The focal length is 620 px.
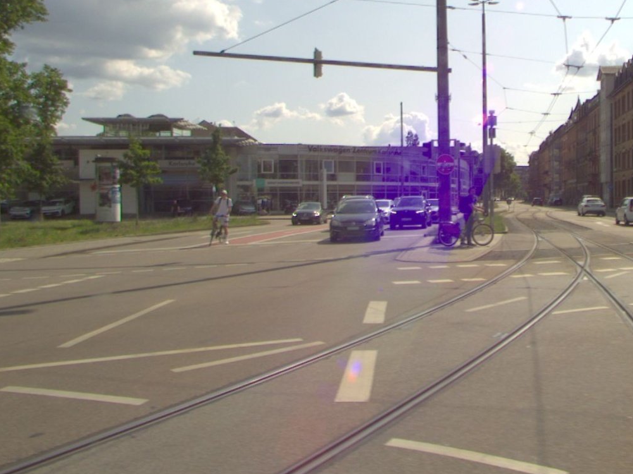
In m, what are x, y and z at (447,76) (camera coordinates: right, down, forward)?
(4.06, -4.79, 18.77)

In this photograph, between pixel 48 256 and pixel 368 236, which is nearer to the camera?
pixel 48 256

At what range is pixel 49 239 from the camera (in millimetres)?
24539

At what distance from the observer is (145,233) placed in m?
29.3

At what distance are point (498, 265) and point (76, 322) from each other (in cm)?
873

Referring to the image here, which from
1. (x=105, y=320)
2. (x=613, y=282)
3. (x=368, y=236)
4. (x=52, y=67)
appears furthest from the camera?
(x=52, y=67)

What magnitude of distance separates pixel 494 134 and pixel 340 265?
13.5 metres

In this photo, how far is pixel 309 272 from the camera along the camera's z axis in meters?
12.5

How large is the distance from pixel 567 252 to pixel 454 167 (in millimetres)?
4445

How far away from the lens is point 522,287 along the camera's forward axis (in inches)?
396

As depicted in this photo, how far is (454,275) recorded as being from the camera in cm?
1167

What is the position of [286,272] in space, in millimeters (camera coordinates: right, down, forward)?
(-570, 673, 12934)

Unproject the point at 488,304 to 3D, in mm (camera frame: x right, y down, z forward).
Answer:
(2458, 939, 8636)

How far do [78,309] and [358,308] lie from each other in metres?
3.79

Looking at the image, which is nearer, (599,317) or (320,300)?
(599,317)

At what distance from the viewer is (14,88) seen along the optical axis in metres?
40.6

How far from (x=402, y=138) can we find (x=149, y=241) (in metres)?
51.6

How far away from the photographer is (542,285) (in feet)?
33.7

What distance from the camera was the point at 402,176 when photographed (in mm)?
72746

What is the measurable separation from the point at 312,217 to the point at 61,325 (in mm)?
31286

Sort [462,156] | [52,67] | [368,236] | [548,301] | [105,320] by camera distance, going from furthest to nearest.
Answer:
[52,67] → [368,236] → [462,156] → [548,301] → [105,320]

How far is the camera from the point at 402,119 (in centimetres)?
7260

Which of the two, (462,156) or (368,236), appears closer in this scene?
(462,156)
